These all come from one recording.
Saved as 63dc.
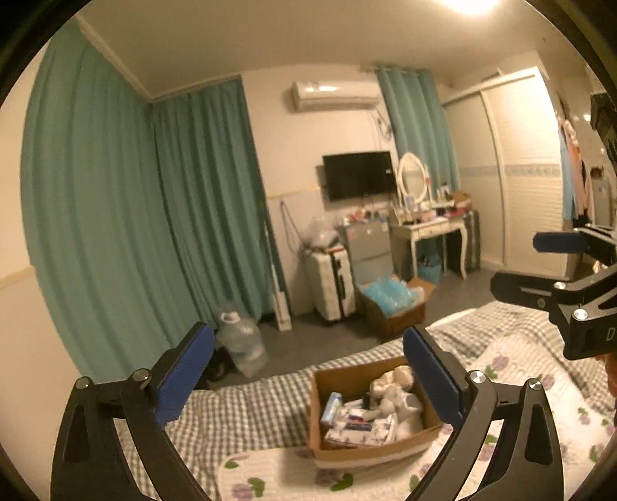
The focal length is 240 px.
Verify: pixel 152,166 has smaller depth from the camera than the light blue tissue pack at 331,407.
no

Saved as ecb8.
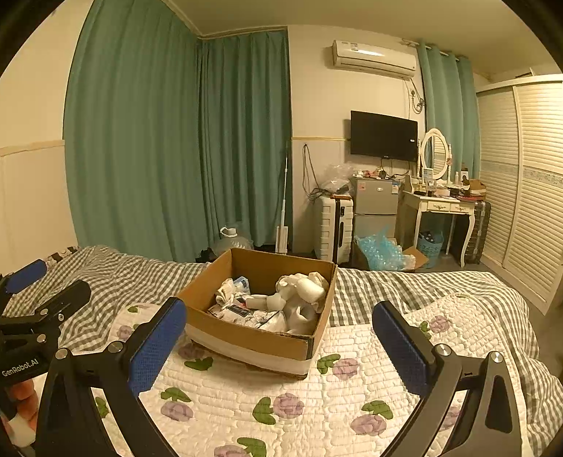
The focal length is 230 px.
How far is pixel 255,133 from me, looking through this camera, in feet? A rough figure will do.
7 feet

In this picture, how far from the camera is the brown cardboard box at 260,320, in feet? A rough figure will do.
1 foot

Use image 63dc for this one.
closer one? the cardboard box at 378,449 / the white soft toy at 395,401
the cardboard box

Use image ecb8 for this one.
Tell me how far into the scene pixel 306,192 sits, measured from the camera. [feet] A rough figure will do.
7 feet

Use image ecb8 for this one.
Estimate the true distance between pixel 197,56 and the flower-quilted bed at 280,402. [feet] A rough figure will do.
8 feet

